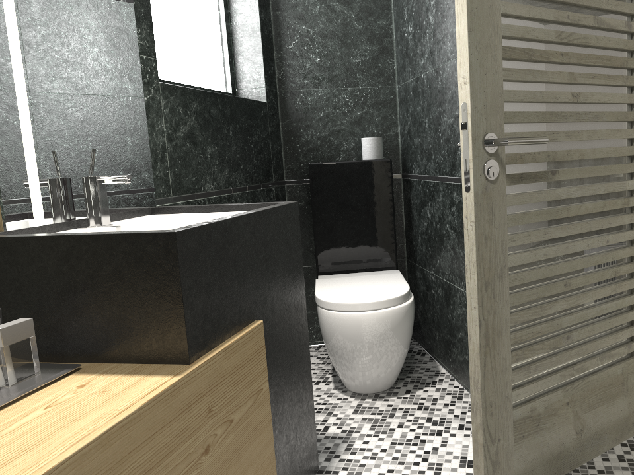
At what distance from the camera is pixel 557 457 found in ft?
6.53

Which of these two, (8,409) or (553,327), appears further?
(553,327)

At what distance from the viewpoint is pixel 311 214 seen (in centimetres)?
370

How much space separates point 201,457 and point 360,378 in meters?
1.50

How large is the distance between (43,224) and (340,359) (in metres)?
1.48

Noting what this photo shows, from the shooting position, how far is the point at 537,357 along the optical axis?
192 cm

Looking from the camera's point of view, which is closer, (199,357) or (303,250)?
(199,357)

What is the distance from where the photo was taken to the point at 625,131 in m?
2.03

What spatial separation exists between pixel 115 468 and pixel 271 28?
9.58ft

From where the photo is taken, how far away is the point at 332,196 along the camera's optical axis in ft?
11.3

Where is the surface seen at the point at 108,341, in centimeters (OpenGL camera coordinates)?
(-50, -25, -151)

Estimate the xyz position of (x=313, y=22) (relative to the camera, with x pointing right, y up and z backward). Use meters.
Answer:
(-0.02, 1.30, -3.54)

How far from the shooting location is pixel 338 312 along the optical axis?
2.71 metres

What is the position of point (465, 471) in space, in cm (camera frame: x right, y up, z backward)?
(56, -89, -214)

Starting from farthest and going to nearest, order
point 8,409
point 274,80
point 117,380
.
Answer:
point 274,80, point 117,380, point 8,409

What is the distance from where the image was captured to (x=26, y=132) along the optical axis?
1.78 m

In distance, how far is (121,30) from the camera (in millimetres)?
2171

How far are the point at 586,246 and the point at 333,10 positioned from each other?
2.27 meters

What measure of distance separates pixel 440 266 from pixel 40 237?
2041 mm

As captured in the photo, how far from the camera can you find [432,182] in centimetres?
308

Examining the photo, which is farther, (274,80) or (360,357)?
(274,80)

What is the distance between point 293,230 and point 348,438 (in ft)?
3.29

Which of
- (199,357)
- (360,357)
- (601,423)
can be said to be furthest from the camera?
(360,357)
